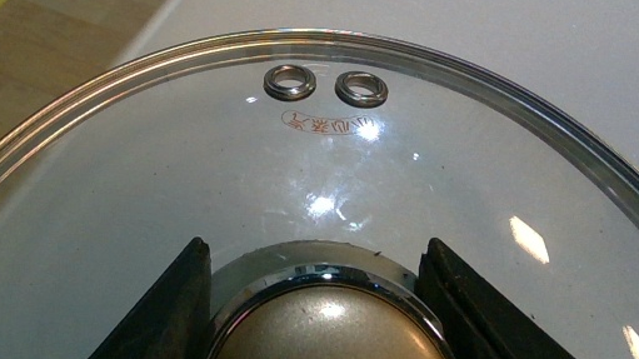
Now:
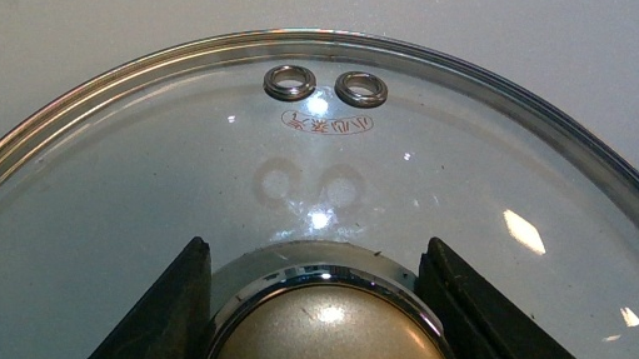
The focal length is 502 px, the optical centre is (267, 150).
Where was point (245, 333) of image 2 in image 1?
moved
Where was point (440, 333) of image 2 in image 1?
on the gripper
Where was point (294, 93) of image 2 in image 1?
moved
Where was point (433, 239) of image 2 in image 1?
on the gripper
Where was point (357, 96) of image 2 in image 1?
moved
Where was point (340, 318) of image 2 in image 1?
moved
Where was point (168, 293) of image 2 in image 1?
on the gripper
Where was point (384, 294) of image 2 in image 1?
on the gripper
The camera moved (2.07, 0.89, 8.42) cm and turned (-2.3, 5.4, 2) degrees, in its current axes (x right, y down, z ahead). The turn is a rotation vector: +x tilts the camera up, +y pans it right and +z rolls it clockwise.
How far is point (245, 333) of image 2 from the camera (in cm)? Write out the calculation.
In image 1: it moved, so can't triangulate
Depth ≈ 7.8 cm
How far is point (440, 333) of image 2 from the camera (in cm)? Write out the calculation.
In image 1: it moves with the camera, so can't triangulate
Depth ≈ 7.8 cm
